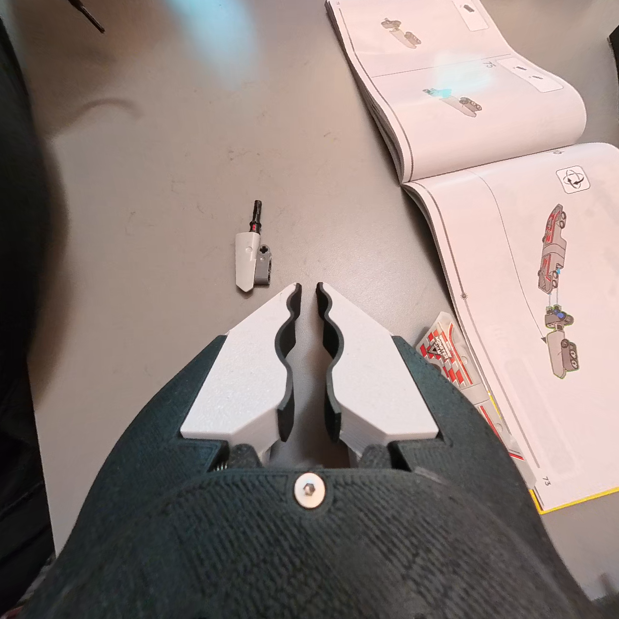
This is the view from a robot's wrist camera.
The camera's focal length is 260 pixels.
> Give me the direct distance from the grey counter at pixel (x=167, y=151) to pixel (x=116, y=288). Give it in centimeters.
Approximately 10 cm.
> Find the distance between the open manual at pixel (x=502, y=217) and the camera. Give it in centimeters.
Approximately 15 cm.
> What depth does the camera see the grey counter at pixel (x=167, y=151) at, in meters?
Approximately 0.18 m.
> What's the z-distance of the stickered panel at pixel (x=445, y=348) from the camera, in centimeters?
Approximately 13 cm.
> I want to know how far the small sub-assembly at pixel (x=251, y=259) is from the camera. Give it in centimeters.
Approximately 15 cm.
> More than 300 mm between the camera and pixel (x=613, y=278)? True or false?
False.
